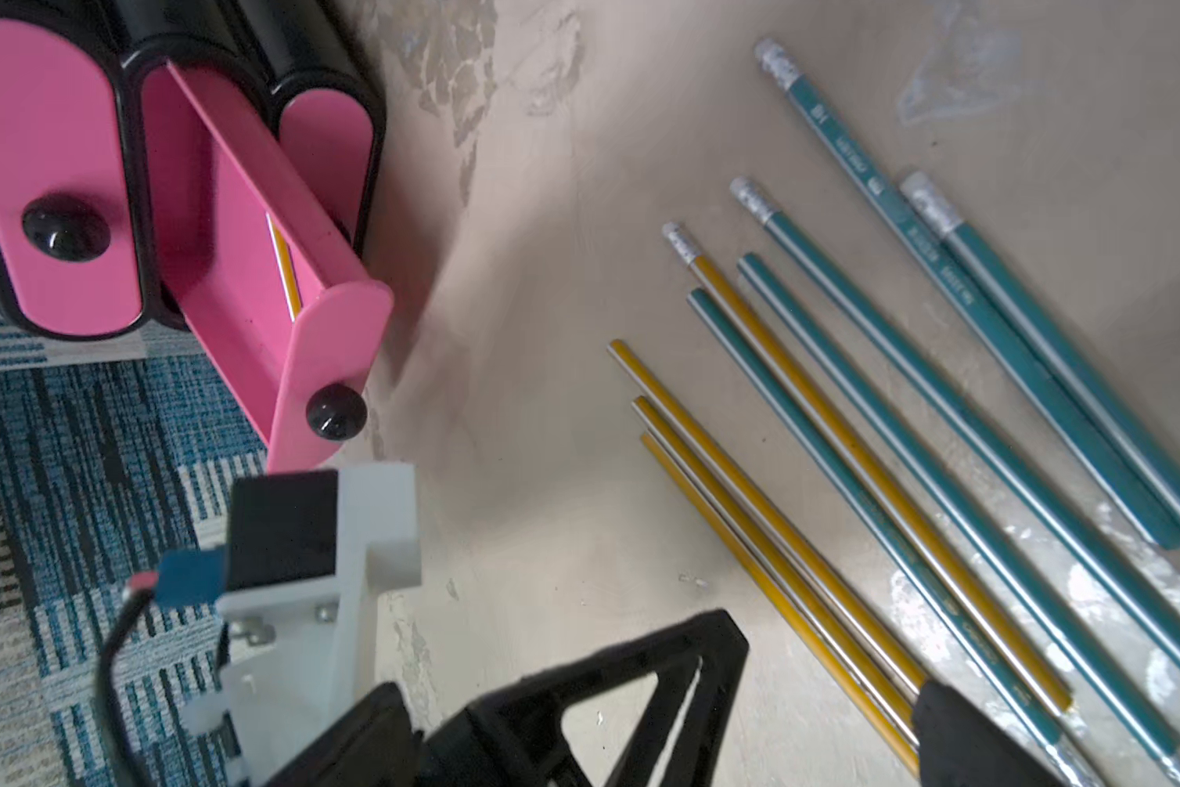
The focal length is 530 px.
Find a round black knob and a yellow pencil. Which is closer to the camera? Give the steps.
Round black knob: pixel (68, 230), depth ~ 27.0 cm
Yellow pencil: pixel (991, 618), depth ~ 15.2 cm
Depths: 15.2 < 27.0
Answer: yellow pencil
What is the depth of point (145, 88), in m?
0.27
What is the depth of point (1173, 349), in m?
0.12
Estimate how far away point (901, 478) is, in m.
0.17
